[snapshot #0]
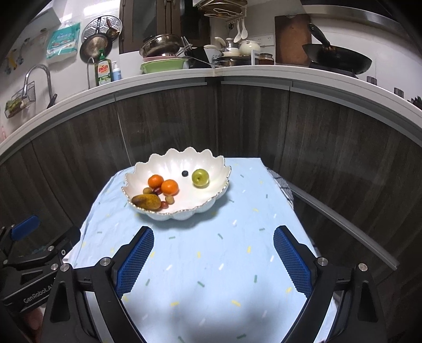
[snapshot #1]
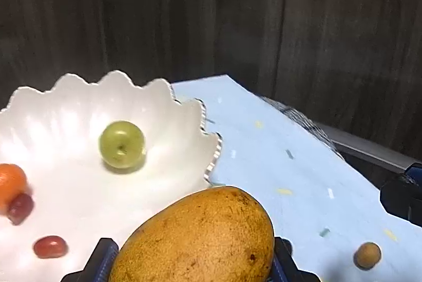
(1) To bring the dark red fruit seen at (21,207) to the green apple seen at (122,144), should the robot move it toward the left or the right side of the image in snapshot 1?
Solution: right
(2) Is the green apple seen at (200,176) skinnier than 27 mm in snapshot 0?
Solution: no
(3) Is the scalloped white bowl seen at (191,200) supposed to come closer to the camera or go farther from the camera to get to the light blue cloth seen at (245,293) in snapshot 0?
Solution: closer
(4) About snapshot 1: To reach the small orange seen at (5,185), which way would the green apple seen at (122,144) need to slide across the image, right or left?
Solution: left
